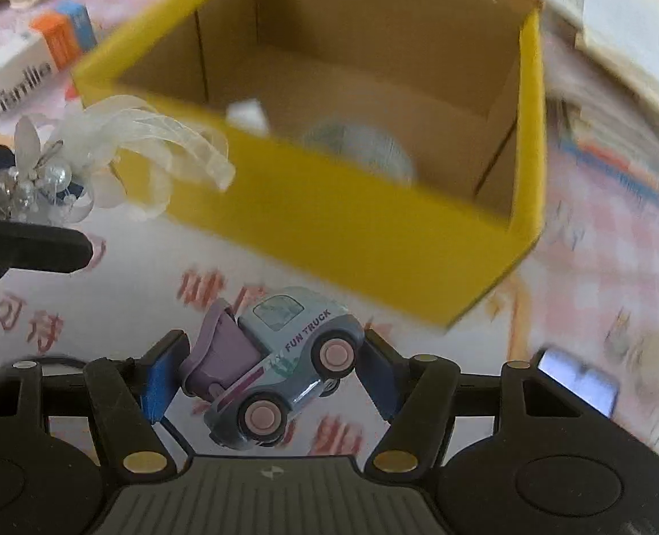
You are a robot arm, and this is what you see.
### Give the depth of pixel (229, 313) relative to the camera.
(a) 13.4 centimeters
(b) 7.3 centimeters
a

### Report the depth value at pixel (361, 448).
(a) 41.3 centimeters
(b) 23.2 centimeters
b

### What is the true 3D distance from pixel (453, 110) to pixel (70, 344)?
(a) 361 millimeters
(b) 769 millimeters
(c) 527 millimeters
a

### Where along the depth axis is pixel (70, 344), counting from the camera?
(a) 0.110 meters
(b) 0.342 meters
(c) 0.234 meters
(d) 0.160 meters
c

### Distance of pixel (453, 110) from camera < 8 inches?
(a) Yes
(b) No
b

